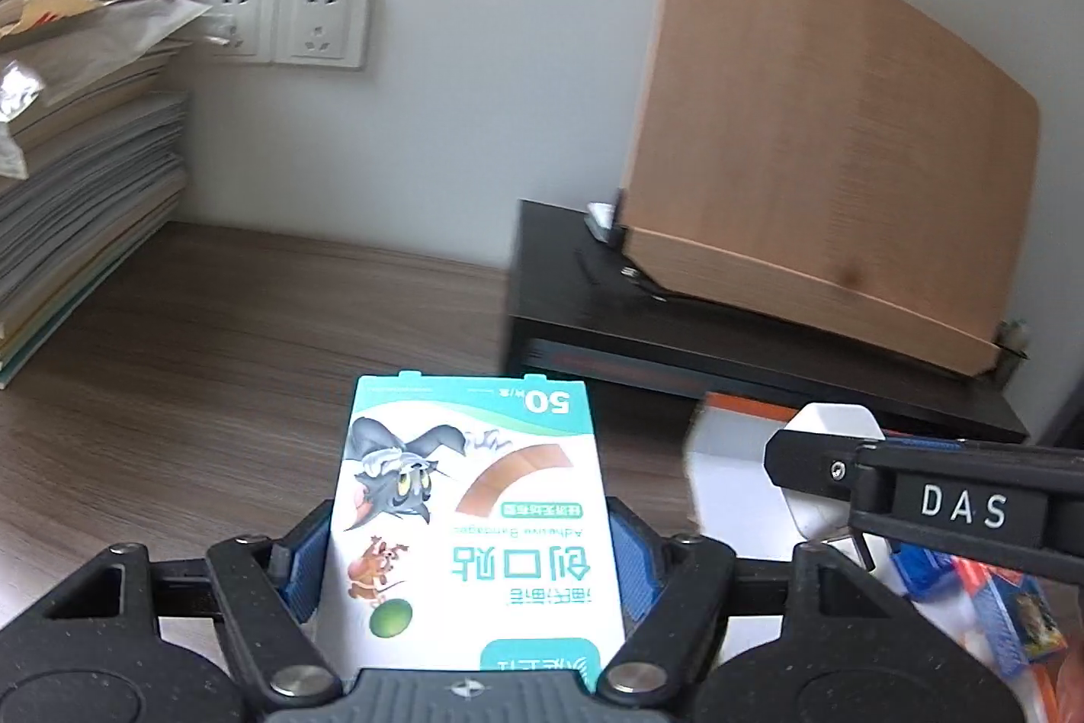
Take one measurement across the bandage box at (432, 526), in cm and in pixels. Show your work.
True size: about 6.6 cm
Endpoints: (330, 523), (609, 533)
Size in pixels = sqrt((609 - 330)^2 + (533 - 523)^2) = 279 px
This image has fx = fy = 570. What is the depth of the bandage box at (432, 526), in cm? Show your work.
Distance from the camera = focal length * true size / size in pixels = 570 * 6.6 / 279 = 13.5 cm
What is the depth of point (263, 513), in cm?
27.8
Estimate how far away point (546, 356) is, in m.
0.40
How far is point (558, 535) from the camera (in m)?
0.13
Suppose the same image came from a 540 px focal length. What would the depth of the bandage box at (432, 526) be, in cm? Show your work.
Distance from the camera = focal length * true size / size in pixels = 540 * 6.6 / 279 = 12.8 cm
